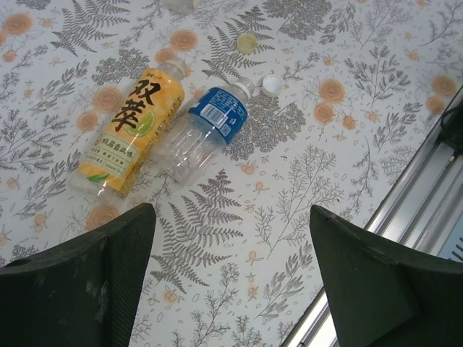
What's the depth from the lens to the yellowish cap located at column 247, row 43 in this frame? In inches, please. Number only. 17.3
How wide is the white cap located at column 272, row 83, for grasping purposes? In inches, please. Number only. 1.3
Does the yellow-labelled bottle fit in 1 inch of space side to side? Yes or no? No
